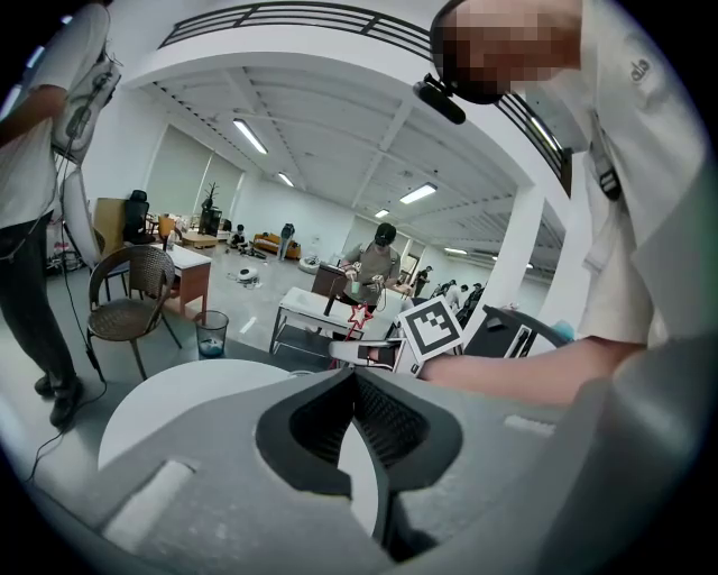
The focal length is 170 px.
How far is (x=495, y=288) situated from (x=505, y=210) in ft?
5.121

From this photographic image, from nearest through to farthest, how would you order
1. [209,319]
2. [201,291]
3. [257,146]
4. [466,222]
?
[209,319], [201,291], [257,146], [466,222]

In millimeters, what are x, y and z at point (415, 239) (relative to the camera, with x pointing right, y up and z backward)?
(1774, 1286, -4675)

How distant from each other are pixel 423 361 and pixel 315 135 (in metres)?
3.439

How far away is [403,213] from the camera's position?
468.1cm

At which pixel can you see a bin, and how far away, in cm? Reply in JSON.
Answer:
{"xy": [209, 334], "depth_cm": 91.9}

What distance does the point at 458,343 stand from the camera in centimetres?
17.3

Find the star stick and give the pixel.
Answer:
(360, 319)

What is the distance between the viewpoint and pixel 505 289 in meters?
1.296

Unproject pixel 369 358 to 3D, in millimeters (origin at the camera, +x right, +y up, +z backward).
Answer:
(20, -102, -219)

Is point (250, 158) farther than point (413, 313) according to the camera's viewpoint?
Yes

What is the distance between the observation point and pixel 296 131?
2.283 m

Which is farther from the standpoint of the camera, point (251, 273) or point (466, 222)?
point (466, 222)

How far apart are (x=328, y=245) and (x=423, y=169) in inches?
139.62

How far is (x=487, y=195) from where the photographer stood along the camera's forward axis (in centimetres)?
211.7

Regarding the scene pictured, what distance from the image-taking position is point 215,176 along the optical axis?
133.12 inches

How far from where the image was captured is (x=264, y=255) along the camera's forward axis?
4894mm

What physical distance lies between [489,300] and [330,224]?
4649 millimetres

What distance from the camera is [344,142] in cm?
229.6
